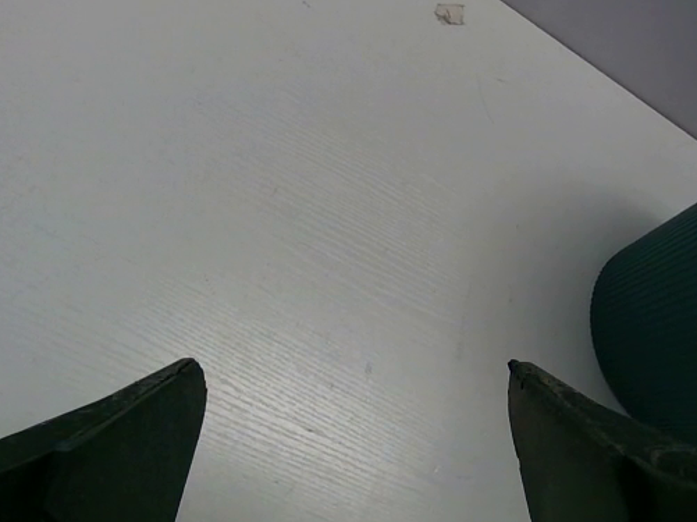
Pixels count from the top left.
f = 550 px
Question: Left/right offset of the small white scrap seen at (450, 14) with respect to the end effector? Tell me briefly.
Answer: Estimate: 65 mm right.

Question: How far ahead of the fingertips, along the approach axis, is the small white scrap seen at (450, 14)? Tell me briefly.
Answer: 389 mm along the approach axis.

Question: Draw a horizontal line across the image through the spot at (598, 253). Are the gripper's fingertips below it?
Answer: Yes.

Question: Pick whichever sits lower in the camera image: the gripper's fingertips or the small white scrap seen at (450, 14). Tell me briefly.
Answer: The gripper's fingertips are lower in the camera image.

